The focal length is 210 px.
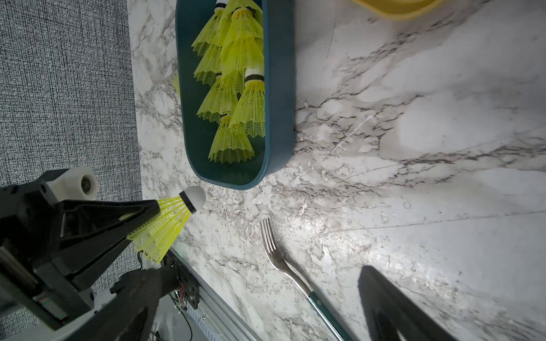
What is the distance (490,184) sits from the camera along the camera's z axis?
15.6 cm

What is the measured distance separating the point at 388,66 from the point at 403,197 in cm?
10.7

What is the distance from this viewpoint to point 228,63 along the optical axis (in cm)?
22.4

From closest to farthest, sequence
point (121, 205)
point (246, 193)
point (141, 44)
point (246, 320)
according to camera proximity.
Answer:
point (121, 205)
point (246, 193)
point (246, 320)
point (141, 44)

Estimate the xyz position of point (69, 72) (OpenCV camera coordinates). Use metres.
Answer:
(-0.560, -0.252, 0.516)

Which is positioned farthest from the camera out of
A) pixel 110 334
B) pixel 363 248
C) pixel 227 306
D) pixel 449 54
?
pixel 227 306

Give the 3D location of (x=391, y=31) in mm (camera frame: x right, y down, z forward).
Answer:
(98, -109, 177)

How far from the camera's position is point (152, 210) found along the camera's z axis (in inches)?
7.72

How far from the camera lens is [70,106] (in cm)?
53.3

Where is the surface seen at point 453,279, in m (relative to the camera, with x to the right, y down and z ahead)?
(0.143, 0.081, 0.177)

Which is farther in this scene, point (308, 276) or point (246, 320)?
point (246, 320)

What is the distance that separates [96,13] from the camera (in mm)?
532

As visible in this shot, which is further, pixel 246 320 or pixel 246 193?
pixel 246 320

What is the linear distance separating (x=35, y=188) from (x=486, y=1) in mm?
341

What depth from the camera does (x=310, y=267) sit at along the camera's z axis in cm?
26.5

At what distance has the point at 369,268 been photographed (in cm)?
9.5

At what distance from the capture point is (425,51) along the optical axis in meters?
0.17

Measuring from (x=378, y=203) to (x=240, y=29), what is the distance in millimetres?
218

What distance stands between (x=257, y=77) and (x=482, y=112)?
7.20 inches

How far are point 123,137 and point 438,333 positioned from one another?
81.1 cm

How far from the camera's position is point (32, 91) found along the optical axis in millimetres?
471

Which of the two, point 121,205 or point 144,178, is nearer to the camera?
point 121,205

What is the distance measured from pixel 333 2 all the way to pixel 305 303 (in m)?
0.33
